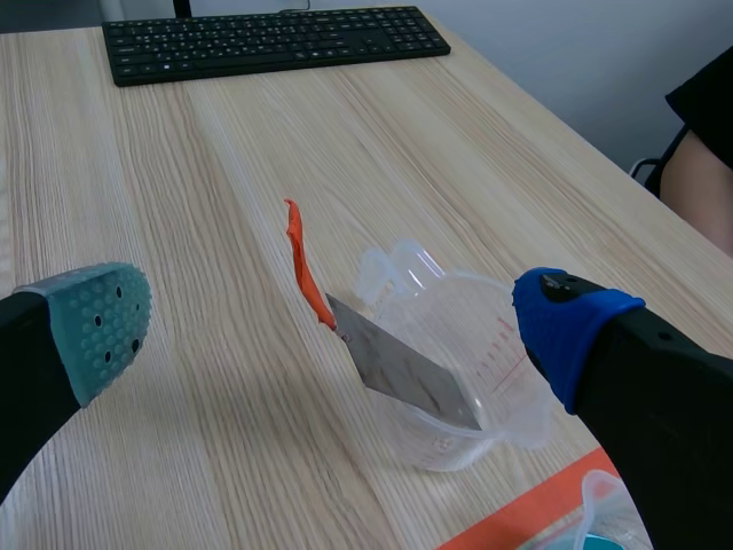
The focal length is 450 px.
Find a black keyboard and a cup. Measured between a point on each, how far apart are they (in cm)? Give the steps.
Black keyboard: at (276, 39), depth ≈ 55.2 cm
Cup: at (464, 371), depth ≈ 28.4 cm
Offset in the image plane ≈ 39.5 cm
Depth offset = 55.2 - 28.4 = 26.8 cm
Straight-line distance = sqrt(offset in the image plane^2 + depth offset^2) = sqrt(39.5^2 + 26.8^2) = 47.7 cm
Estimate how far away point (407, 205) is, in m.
0.41
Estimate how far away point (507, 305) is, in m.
0.25
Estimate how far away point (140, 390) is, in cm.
27.5
